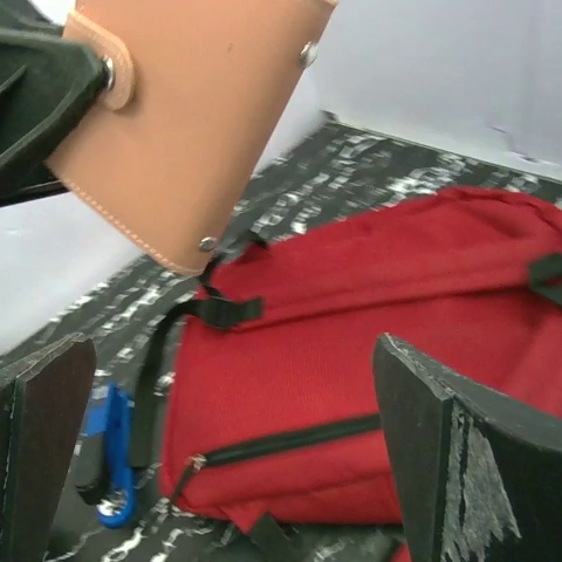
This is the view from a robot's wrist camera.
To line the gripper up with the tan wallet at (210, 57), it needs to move 0.005 m left.
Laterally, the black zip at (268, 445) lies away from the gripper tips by 0.018 m right.
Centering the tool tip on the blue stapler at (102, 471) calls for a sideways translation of 0.131 m left.
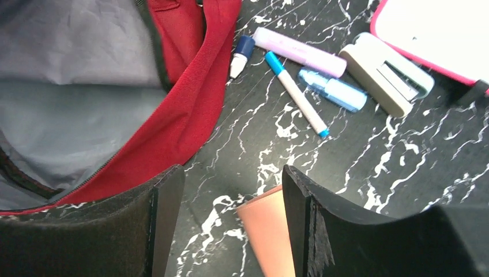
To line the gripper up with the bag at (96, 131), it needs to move 0.157 m left.
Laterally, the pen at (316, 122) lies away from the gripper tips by 0.094 m right.
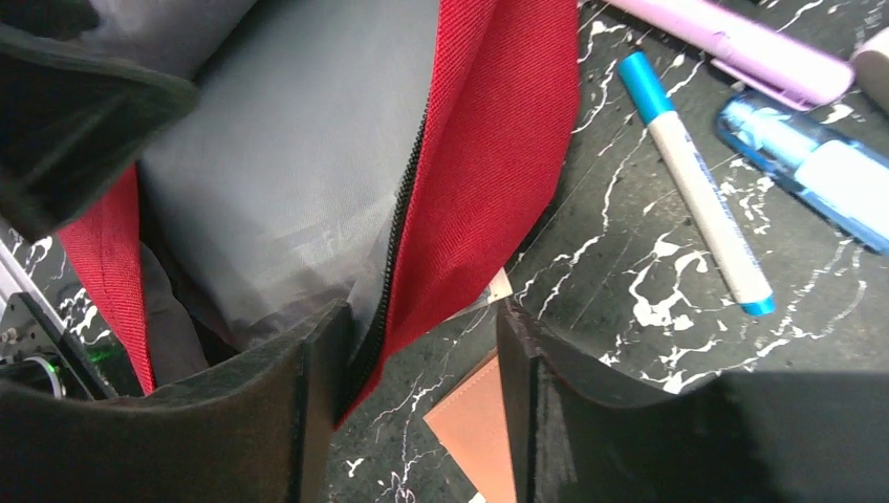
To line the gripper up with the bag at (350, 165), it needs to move 0.035 m left.
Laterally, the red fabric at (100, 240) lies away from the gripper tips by 0.142 m left.
